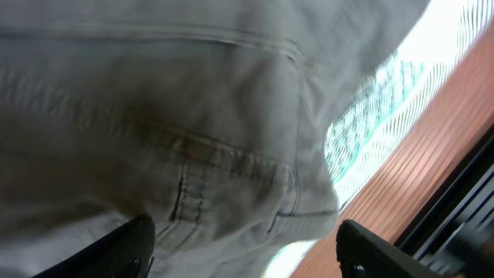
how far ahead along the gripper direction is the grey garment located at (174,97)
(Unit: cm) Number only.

3.1

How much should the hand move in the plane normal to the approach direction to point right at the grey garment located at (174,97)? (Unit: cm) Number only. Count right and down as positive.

(-3.0, -4.2)

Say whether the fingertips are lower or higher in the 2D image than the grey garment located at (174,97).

lower

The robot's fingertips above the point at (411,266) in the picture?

yes

